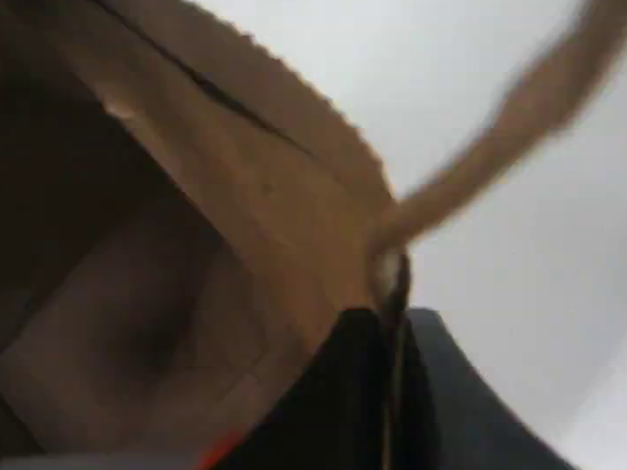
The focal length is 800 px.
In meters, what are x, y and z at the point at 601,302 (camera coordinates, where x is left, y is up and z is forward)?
(-0.120, -0.029, 0.328)

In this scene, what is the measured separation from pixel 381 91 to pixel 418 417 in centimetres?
37.5

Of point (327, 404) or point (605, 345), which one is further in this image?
point (605, 345)

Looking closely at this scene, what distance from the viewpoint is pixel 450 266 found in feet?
1.31

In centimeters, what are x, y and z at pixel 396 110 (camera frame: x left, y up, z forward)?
(-4.6, 6.9, 43.5)

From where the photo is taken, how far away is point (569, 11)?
1.126 ft

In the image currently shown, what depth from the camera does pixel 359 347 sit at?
0.10m

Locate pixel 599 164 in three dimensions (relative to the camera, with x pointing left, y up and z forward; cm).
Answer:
(-12.1, 3.0, 32.9)

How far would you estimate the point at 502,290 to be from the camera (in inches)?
14.63

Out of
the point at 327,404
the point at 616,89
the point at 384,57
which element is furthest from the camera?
the point at 384,57

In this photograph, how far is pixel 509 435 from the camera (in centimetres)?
8.0

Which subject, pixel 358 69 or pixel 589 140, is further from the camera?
pixel 358 69

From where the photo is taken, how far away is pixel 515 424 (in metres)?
0.08

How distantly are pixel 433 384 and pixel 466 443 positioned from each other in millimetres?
13

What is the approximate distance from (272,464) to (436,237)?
339mm

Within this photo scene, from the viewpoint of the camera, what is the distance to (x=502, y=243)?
1.219ft

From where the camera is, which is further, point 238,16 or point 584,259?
point 238,16

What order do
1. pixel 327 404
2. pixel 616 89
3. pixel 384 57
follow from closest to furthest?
pixel 327 404, pixel 616 89, pixel 384 57

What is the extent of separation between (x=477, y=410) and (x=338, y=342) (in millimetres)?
23

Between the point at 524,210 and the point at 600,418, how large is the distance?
95 mm

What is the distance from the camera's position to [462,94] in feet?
1.29

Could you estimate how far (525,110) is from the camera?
0.36 m

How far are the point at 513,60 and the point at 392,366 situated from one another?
0.962 ft
